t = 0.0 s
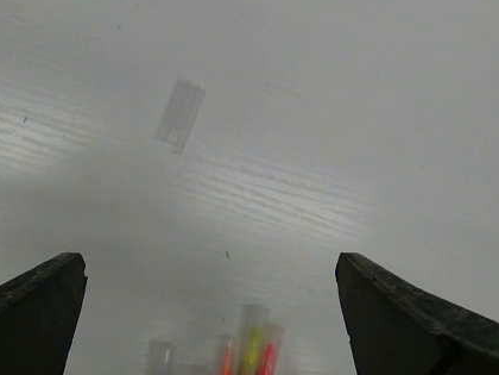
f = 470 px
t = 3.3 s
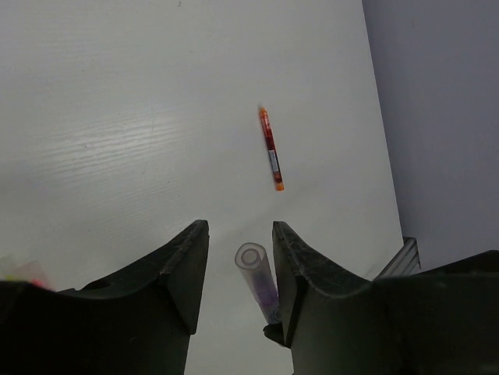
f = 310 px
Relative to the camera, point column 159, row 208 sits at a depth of 12.2 in.
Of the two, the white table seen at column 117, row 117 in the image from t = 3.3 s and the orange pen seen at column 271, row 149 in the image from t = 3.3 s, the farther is the orange pen.
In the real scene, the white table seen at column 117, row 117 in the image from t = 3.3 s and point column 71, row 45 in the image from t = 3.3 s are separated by 2.6 in, point to point.
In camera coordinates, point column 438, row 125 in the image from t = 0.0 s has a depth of 14.4 in.
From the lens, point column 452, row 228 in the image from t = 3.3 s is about 26.7 in away.
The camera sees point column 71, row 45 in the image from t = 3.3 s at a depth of 10.1 in.
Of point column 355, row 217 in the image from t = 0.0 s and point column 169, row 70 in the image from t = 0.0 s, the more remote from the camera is point column 355, row 217 in the image from t = 0.0 s.
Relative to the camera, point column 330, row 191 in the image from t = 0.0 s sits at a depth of 13.1 in.
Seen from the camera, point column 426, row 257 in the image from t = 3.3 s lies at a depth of 29.3 in.
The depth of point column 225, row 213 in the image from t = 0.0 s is 12.0 in.
